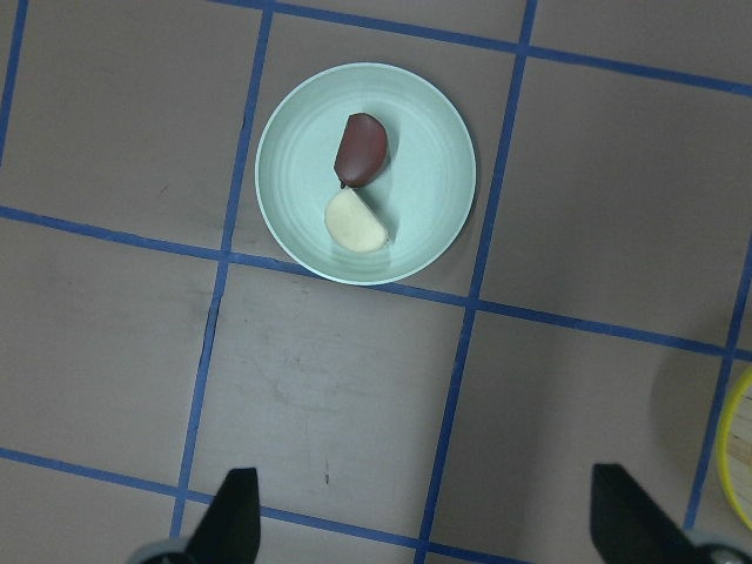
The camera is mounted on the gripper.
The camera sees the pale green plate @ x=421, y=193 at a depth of 51.3 cm.
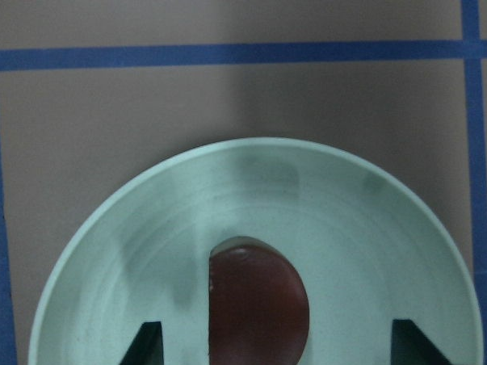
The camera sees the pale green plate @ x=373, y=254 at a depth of 18.6 cm.
